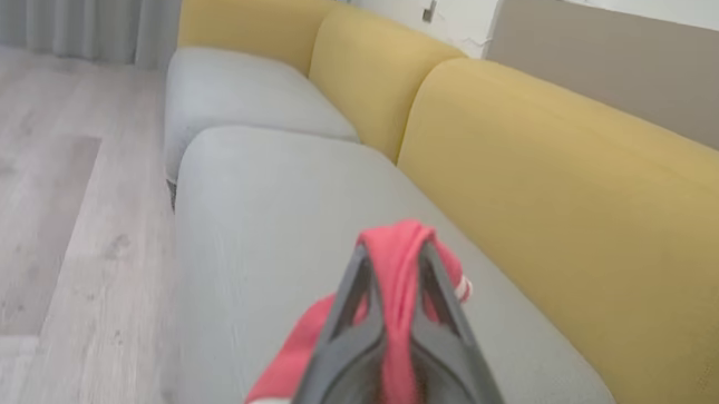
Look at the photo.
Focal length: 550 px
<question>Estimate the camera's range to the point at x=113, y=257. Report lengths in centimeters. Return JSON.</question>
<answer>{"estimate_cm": 140.0}</answer>
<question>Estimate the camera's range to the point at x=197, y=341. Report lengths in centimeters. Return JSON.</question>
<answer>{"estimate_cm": 76.5}</answer>
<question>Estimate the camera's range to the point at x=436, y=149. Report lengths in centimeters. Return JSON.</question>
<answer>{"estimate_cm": 146.4}</answer>
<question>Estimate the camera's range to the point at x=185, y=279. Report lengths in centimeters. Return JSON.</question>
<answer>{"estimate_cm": 95.7}</answer>
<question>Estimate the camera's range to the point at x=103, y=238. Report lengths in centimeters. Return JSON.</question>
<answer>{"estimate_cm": 148.0}</answer>
